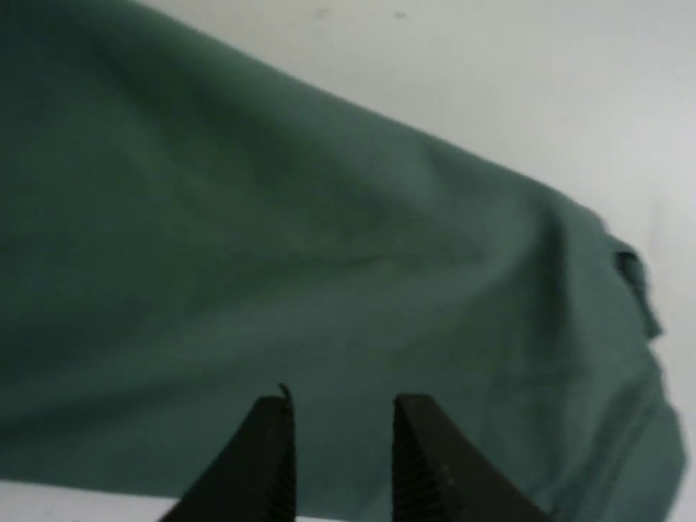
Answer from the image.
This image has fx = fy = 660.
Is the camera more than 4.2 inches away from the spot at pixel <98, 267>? yep
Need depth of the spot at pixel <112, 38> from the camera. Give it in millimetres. 211
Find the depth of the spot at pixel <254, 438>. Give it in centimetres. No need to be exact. 10
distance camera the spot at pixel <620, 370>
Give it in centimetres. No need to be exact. 25
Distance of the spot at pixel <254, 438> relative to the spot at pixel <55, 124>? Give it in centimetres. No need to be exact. 17
